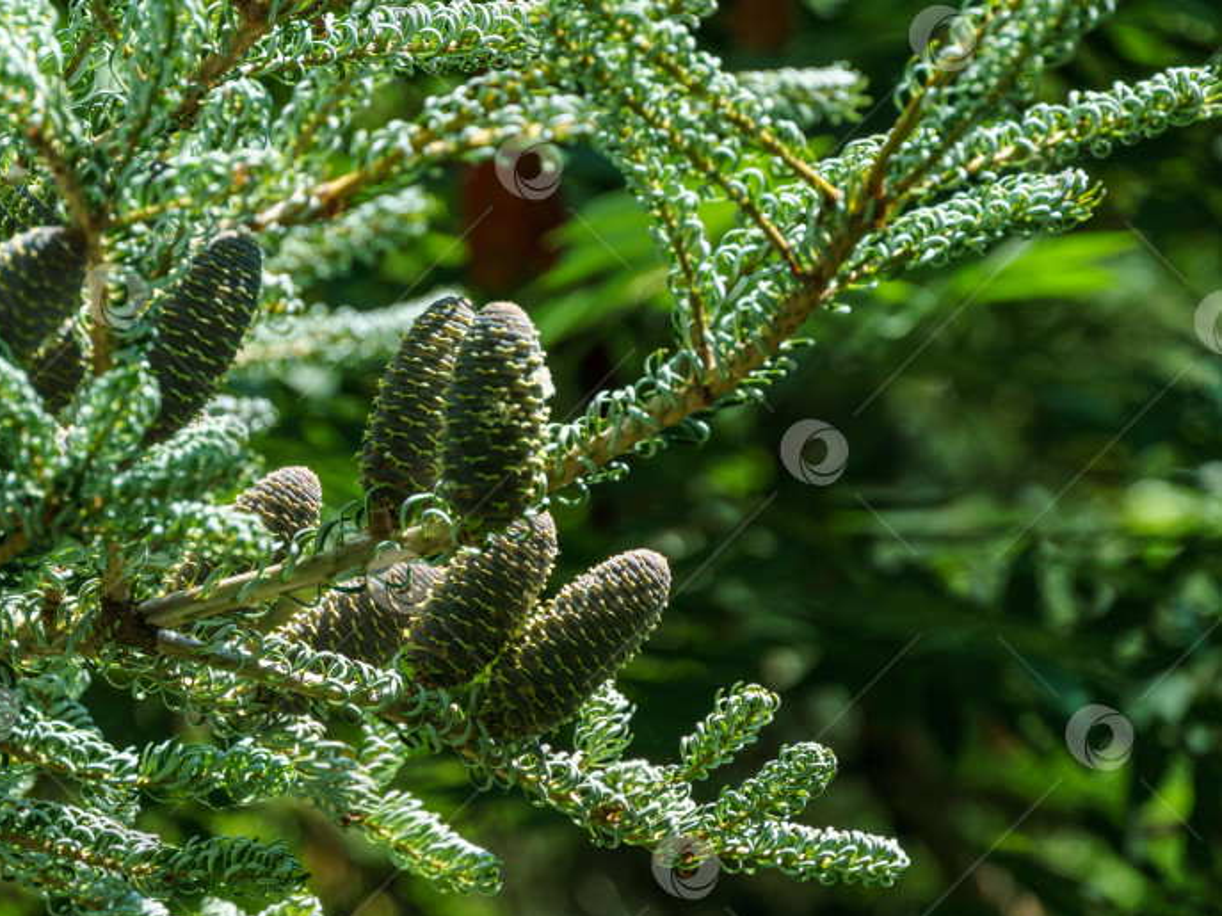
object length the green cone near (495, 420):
6 centimetres
